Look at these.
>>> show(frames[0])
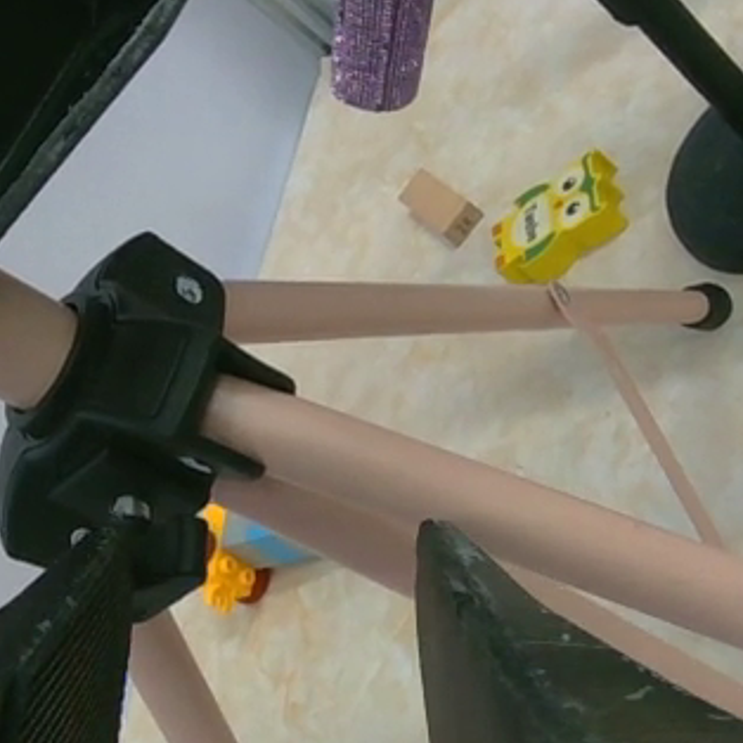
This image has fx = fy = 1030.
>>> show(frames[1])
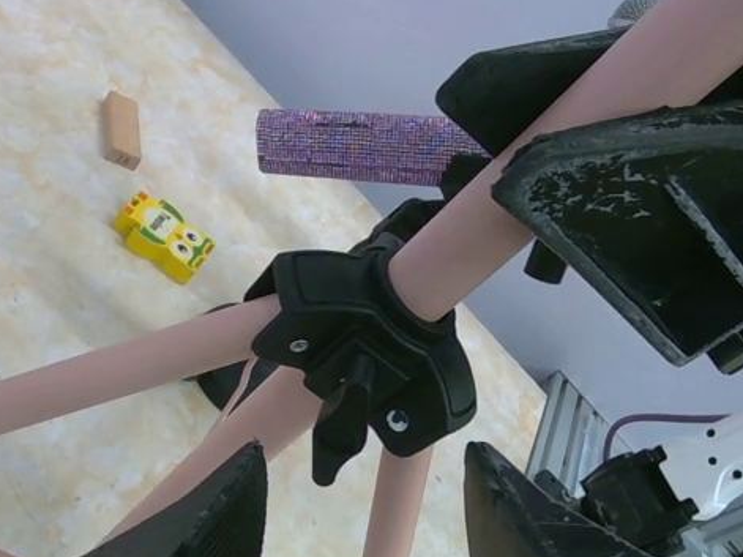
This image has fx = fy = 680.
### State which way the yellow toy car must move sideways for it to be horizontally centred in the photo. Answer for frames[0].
left

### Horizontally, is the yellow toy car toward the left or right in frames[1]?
left

